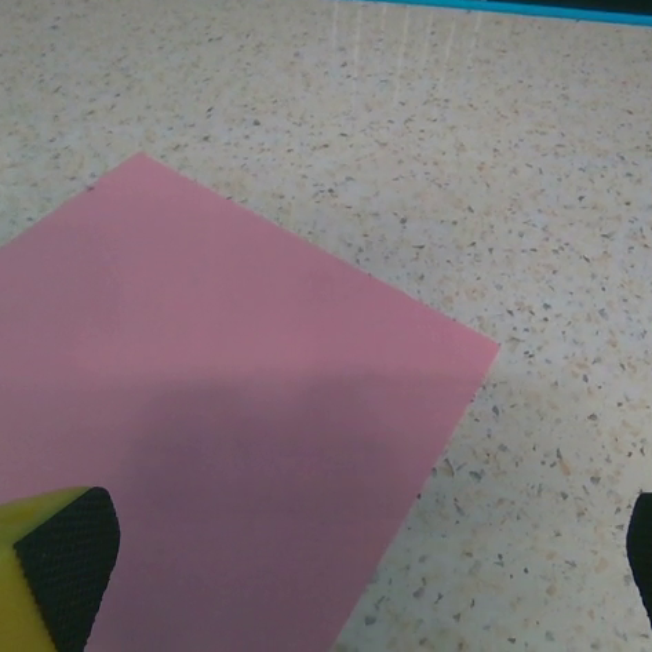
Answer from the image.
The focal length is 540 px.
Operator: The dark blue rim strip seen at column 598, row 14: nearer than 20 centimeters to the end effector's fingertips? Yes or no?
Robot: no
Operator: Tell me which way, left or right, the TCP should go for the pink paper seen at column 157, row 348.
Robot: left
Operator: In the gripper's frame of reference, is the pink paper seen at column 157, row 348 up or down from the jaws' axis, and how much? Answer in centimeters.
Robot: down 2.5 centimeters
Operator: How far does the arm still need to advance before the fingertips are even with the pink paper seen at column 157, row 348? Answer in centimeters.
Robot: 10.0 centimeters
